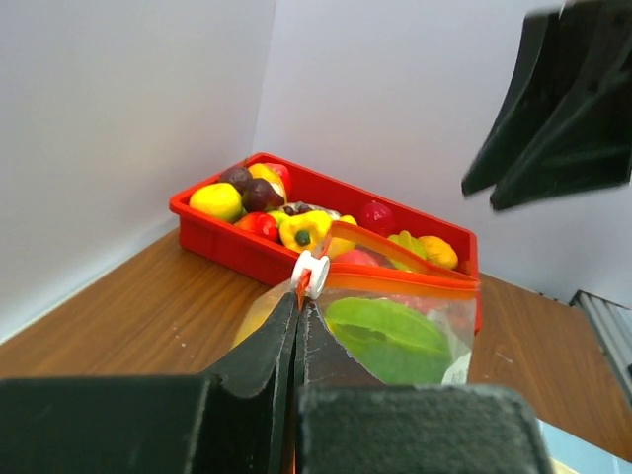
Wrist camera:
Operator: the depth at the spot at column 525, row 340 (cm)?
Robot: 59.4 centimetres
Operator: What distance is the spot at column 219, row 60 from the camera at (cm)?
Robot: 59.9 centimetres
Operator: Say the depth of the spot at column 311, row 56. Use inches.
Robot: 28.7 inches
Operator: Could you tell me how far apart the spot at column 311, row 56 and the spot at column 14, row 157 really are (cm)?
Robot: 53.8 centimetres
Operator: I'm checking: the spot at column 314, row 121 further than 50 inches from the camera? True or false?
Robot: False
